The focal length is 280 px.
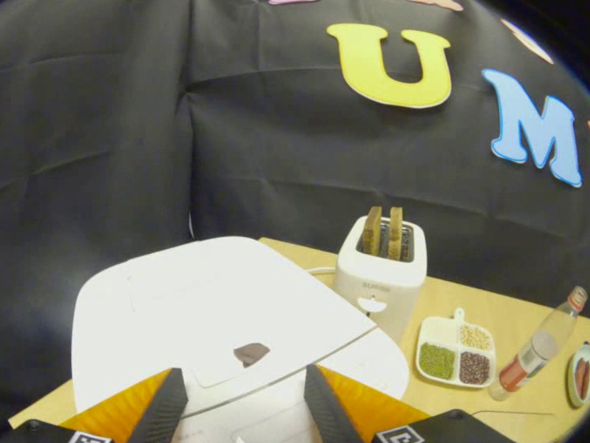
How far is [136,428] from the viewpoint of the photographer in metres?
0.061

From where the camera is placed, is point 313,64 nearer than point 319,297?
No

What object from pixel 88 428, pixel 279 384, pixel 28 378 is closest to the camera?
pixel 88 428

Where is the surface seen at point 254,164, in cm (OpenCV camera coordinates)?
(-12.2, -20.3, 82.0)

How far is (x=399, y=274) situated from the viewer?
1.106 feet

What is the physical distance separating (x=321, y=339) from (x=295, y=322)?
32 mm

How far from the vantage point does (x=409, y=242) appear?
43.7 cm

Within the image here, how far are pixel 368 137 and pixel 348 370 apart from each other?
2.128 ft

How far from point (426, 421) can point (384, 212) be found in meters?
0.690

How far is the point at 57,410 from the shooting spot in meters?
0.188

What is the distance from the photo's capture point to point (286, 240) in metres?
0.862

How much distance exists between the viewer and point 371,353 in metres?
0.184

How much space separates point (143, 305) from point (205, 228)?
77.1cm

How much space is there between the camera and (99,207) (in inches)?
25.31

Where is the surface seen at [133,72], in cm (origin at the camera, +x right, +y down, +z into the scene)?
(-47.7, -58.7, 63.7)

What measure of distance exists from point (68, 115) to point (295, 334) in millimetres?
818

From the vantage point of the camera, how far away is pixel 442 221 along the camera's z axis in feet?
2.123

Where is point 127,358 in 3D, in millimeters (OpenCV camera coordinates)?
(-132, 124, 159)

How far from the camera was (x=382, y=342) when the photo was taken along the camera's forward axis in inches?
7.72

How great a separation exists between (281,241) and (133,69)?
2.703ft

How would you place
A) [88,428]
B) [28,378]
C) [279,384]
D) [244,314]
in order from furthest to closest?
[28,378] → [244,314] → [279,384] → [88,428]

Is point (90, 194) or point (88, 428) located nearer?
point (88, 428)

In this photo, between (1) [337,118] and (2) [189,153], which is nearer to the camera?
(1) [337,118]
